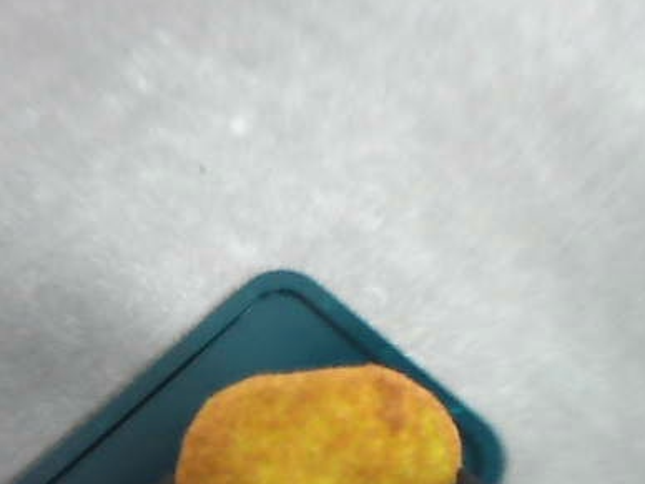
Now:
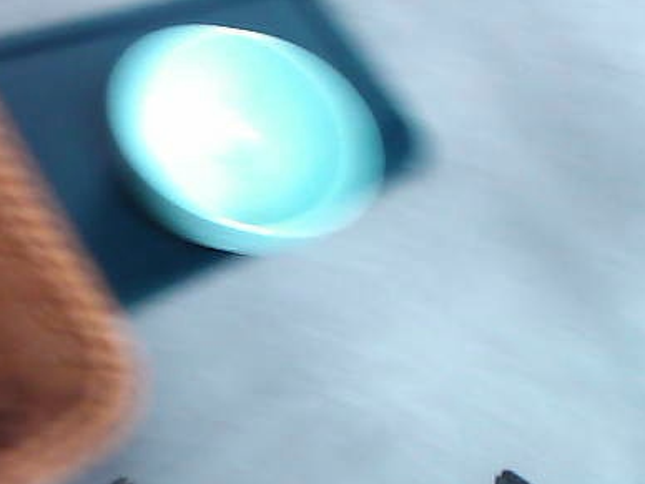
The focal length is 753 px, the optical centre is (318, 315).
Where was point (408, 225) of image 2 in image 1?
out of view
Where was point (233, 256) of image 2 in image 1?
out of view
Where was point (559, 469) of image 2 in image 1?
out of view
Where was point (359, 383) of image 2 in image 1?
out of view
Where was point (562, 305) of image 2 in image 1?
out of view
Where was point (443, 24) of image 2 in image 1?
[485, 238]
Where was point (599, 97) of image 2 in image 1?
out of view
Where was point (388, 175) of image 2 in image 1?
out of view
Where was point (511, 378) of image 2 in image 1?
out of view
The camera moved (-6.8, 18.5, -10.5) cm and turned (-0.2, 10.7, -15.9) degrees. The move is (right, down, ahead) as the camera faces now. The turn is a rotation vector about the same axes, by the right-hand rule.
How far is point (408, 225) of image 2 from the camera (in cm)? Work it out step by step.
Match in image 1: out of view, so can't triangulate
Estimated depth ≈ 45.9 cm
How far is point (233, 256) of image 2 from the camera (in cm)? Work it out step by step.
Match in image 1: out of view, so can't triangulate
Estimated depth ≈ 40.0 cm
